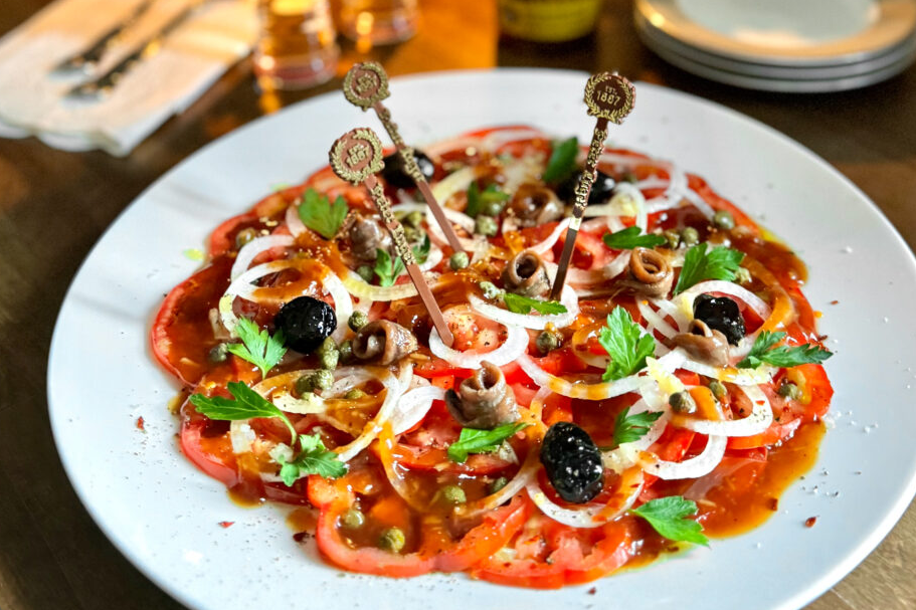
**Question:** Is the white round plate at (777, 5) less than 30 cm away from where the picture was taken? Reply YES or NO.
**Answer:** NO

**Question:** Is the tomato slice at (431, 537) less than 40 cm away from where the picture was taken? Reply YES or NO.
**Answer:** NO

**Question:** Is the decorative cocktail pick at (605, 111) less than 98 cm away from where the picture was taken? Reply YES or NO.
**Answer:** YES

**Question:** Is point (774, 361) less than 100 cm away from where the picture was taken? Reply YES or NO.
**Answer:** YES

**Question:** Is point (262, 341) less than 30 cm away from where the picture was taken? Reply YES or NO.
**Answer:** NO

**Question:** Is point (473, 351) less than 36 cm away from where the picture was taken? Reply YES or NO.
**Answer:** NO

